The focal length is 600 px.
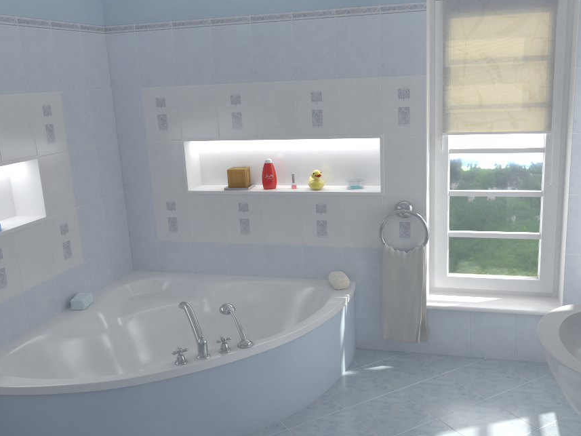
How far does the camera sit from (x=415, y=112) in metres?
3.35

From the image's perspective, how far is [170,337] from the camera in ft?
12.1

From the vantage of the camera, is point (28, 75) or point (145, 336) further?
point (145, 336)

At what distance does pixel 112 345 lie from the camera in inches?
136

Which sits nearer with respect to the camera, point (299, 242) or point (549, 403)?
point (549, 403)

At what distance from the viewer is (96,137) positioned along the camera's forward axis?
147 inches

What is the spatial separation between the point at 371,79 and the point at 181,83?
118cm

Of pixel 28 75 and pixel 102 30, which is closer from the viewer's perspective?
pixel 28 75

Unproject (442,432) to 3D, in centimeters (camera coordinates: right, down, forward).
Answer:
(73, 103, 286)

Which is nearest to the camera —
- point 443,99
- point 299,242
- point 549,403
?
point 549,403

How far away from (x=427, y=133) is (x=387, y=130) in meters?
0.23

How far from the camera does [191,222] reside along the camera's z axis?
3.94m

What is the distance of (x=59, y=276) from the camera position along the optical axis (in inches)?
135

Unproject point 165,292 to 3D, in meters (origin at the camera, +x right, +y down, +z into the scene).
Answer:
(-0.82, 0.49, 3.95)

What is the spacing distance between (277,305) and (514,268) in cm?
146

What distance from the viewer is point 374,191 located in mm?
3538

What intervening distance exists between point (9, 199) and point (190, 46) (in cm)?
136

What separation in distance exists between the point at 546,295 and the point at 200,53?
255 centimetres

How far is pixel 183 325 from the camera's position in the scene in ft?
12.2

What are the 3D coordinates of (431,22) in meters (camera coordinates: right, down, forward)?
(0.81, -1.12, 3.41)

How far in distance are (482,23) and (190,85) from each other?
175 cm

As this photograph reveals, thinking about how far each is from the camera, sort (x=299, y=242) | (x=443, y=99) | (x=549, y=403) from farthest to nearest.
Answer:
1. (x=299, y=242)
2. (x=443, y=99)
3. (x=549, y=403)

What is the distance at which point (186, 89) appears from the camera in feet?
12.2
